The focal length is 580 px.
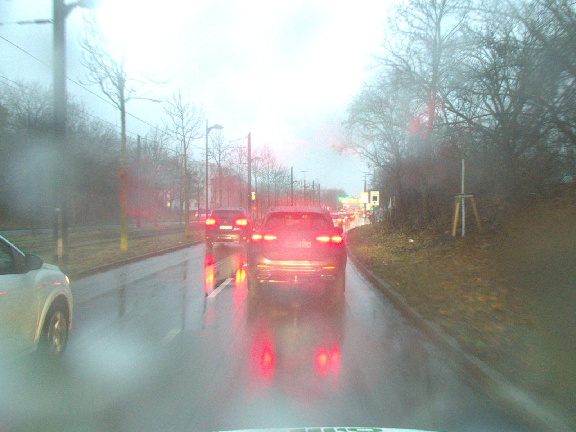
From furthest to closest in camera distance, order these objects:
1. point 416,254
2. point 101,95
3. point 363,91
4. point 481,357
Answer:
1. point 363,91
2. point 101,95
3. point 416,254
4. point 481,357

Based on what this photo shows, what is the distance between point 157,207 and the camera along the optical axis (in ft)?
199

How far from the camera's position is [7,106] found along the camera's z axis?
3026 cm

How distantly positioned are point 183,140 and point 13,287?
25.4 metres

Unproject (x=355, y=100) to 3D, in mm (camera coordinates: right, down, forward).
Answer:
(3155, -5168, 27149)

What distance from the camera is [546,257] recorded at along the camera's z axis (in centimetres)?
883

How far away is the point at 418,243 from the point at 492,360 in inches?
601

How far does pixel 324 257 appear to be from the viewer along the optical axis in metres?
10.00

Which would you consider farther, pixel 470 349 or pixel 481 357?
pixel 470 349

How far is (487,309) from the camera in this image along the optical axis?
7.94 meters

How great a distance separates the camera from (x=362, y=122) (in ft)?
98.3

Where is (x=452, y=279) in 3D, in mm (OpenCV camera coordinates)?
(3144, 1161, 11024)

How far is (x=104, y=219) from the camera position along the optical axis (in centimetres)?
7568

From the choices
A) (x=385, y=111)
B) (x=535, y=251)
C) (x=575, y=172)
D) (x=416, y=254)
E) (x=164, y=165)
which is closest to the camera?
(x=575, y=172)

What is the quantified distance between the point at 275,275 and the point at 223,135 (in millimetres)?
30837

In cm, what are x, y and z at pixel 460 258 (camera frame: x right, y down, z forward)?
(397, 93, 1327)

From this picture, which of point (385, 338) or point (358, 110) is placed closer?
point (385, 338)

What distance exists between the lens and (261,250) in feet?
32.9

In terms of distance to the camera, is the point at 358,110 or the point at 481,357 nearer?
the point at 481,357

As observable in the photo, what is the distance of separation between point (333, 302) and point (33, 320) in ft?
18.4

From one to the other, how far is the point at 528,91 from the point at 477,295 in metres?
13.3

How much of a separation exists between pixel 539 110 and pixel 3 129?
26392 millimetres

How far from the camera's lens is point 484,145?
82.3 ft
